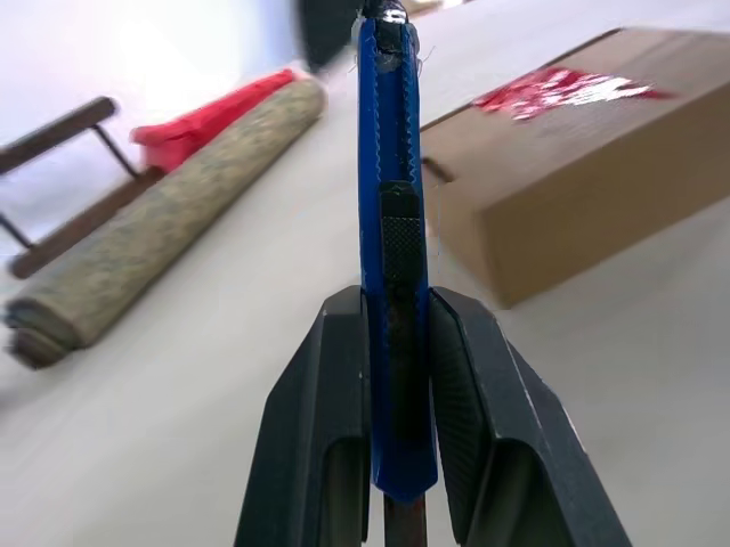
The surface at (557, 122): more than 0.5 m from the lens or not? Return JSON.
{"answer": false}
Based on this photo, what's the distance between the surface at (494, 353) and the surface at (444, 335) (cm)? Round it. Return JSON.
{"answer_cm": 1}
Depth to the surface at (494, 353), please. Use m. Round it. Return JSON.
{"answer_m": 0.07}
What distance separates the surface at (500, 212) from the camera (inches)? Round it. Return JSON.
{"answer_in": 7}
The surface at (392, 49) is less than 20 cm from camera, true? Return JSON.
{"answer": true}
